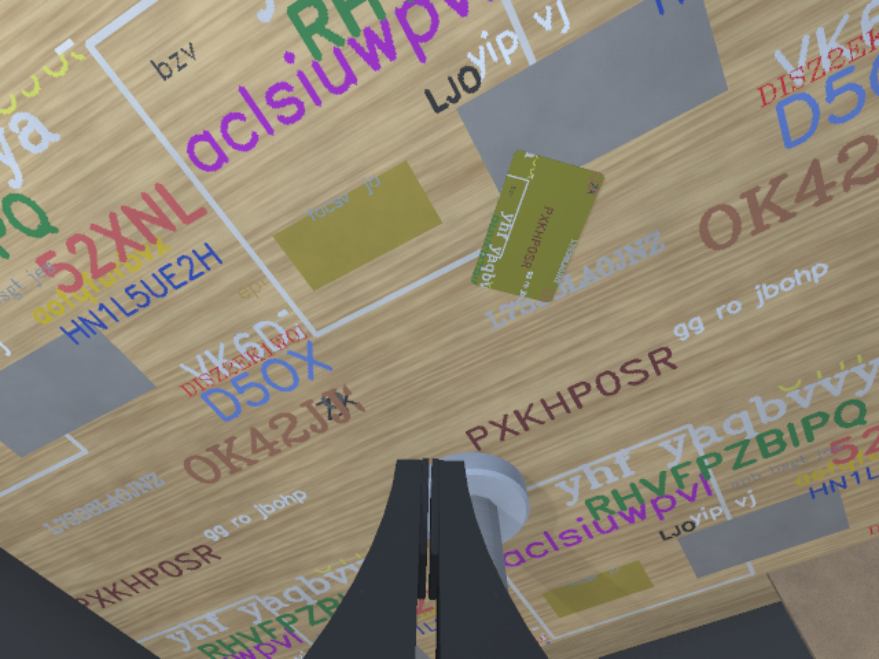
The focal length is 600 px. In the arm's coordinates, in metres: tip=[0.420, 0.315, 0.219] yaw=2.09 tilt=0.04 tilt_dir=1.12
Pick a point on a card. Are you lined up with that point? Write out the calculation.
Card: at (536, 225)
Where the gripper would land: (426, 188)
Offset right in the image ~ 0.066 m
Offset up in the image ~ -0.020 m
Image right, in the arm's axes = (cos(yaw), sin(yaw)) = (cos(2.09), sin(2.09)) = (-0.496, 0.868)
Image up, in the arm's axes = (-sin(yaw), cos(yaw)) = (-0.868, -0.496)
Move = offset right * image right + offset up * image up = 0.066 * (-0.496, 0.868) + (-0.020) * (-0.868, -0.496) = (-0.015, 0.067) m
New position = tip + move = (0.420, 0.315) + (-0.015, 0.067) = (0.405, 0.382) m
Distance to move = sqrt((-0.015)**2 + 0.067**2) = 0.069 m
Lined up (within 0.02 m)? 0.069 >= 0.02, so no
